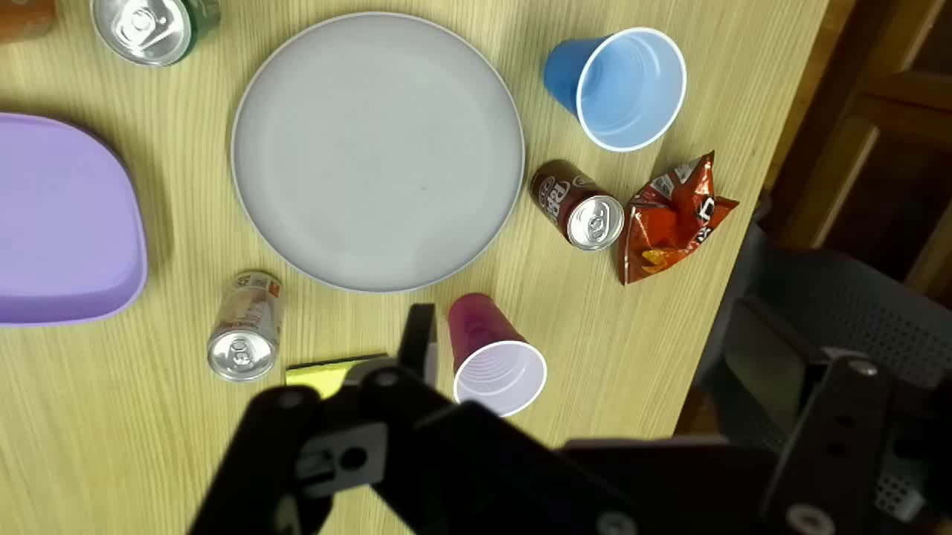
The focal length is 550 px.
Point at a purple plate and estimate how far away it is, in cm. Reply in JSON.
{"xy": [62, 220], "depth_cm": 46.9}
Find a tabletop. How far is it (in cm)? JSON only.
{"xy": [112, 417], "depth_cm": 57.6}
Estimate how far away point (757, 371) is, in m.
0.145
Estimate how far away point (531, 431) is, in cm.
73.2
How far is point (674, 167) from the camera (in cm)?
59.2
